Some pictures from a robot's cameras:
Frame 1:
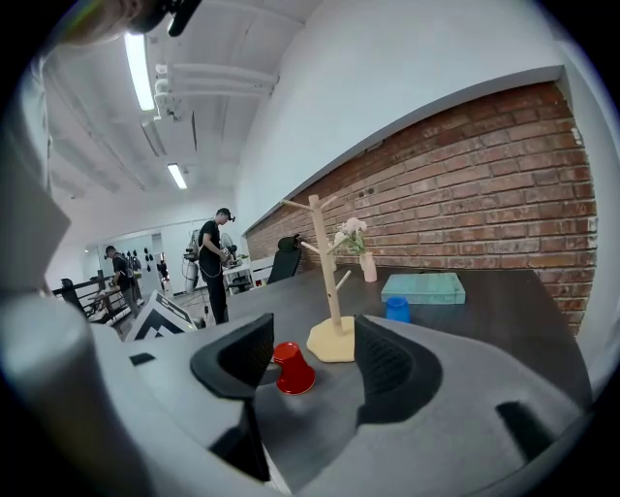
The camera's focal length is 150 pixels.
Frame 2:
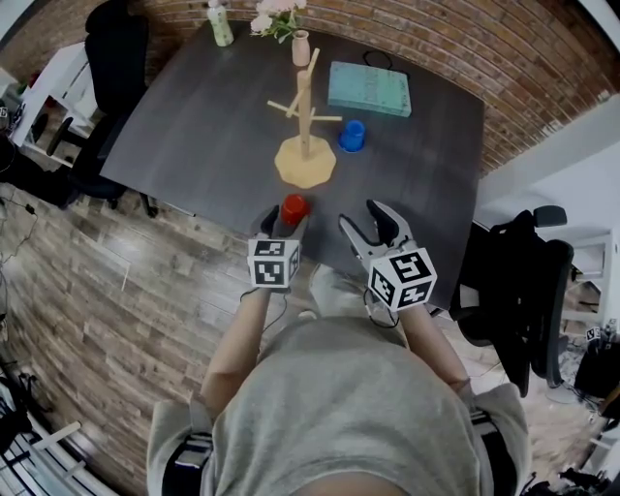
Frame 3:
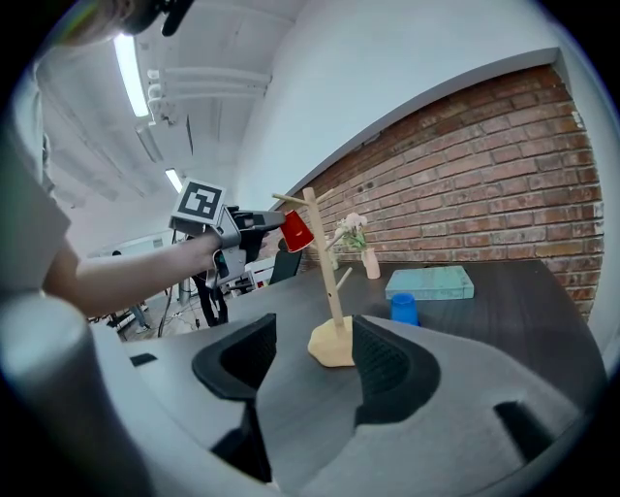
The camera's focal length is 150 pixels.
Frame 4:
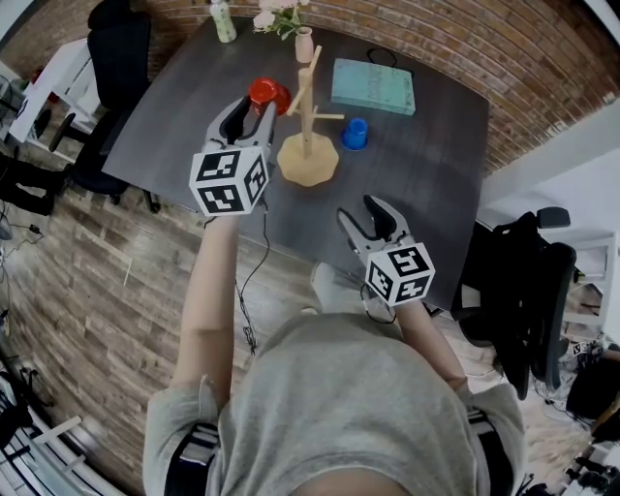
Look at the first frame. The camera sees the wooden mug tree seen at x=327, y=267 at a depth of 11.9in.
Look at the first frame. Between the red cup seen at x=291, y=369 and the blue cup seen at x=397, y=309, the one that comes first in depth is the red cup.
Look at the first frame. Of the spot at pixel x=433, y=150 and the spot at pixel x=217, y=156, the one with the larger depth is the spot at pixel x=217, y=156.
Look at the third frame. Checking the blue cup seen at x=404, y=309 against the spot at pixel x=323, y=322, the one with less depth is the blue cup seen at x=404, y=309.
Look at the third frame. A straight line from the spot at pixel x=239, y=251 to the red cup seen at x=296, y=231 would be 5.0in long.
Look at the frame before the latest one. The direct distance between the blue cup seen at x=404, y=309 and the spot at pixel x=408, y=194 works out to 22.7in.
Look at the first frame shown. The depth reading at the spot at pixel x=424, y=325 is 10.6in.
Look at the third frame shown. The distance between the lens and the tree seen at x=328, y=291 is 11.2in.
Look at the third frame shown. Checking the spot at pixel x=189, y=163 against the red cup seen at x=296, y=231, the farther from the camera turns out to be the spot at pixel x=189, y=163.
